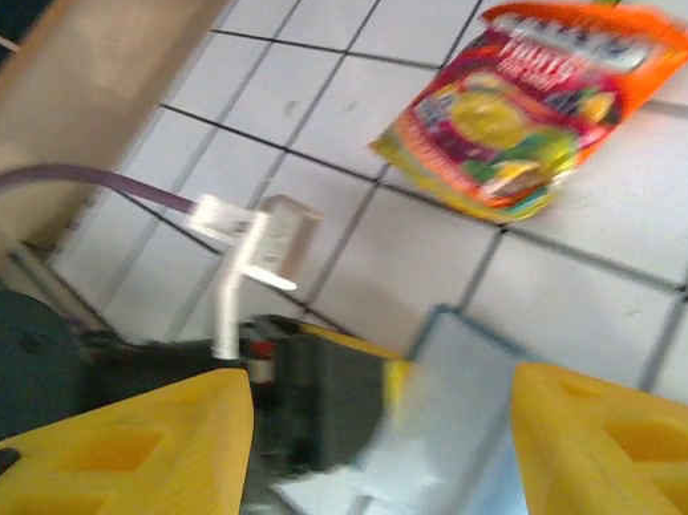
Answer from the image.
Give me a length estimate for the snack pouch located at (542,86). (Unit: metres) 0.153
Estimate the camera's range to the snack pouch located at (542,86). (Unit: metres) 0.292
